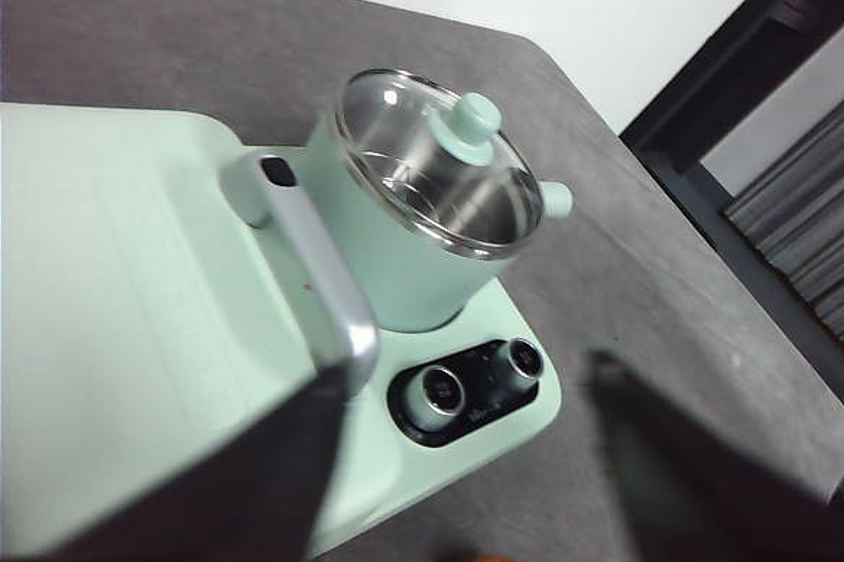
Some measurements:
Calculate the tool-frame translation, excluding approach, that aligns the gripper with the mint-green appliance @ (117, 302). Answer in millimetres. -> left: 156; down: 65
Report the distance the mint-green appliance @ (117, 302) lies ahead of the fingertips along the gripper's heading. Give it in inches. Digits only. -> 6.0
